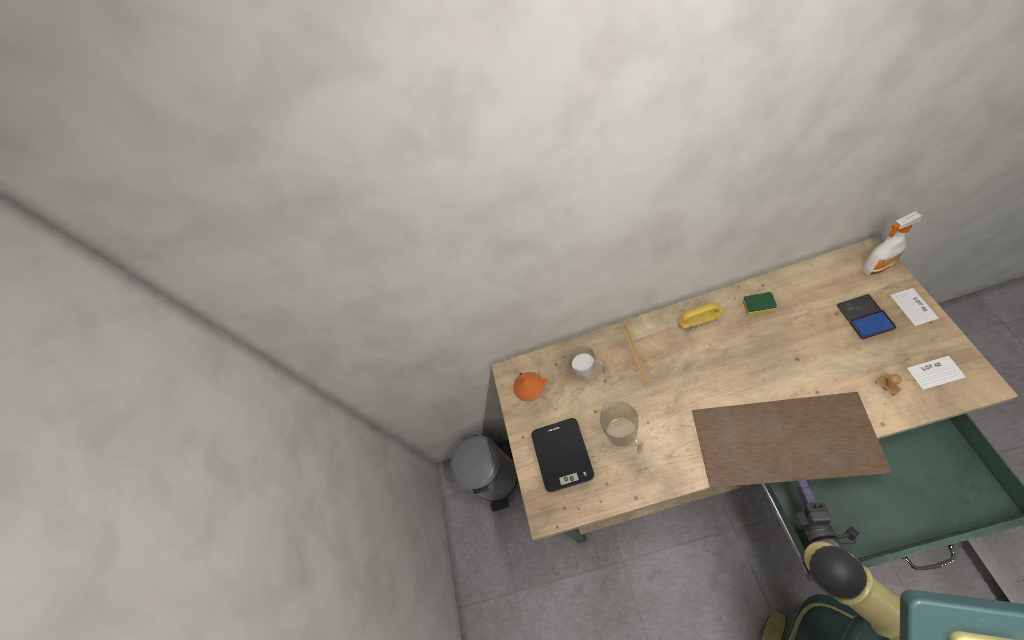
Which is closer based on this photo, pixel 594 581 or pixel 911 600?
pixel 911 600

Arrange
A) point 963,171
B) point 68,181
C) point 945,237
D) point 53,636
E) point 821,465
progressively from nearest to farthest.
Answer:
point 53,636 → point 68,181 → point 821,465 → point 963,171 → point 945,237

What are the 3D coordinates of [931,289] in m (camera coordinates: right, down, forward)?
(1.987, -0.145, 2.287)

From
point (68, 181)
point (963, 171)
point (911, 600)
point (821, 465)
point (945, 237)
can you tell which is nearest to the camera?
point (911, 600)

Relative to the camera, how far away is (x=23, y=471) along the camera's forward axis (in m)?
0.792

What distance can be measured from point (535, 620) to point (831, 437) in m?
1.531

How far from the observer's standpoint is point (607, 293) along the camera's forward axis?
1.664 meters

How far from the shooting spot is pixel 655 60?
3.222ft

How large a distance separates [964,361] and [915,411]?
233 millimetres

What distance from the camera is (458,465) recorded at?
2.265 metres

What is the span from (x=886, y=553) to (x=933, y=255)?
1317mm

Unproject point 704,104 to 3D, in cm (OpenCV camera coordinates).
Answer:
(43.9, -49.1, 110.0)

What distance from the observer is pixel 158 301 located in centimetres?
118.0

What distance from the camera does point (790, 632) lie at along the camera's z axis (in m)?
1.812

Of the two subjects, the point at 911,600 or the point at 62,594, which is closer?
the point at 911,600

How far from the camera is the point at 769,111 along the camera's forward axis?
116.1 cm

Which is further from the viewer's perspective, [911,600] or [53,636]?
[53,636]

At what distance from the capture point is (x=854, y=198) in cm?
153.6

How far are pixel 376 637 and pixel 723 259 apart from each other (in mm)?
1722

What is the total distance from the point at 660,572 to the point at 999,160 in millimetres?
1983

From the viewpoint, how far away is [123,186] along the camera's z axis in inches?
37.12

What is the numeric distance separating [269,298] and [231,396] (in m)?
0.289

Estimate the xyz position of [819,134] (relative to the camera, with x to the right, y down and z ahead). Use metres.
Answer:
(0.805, -0.486, 1.264)
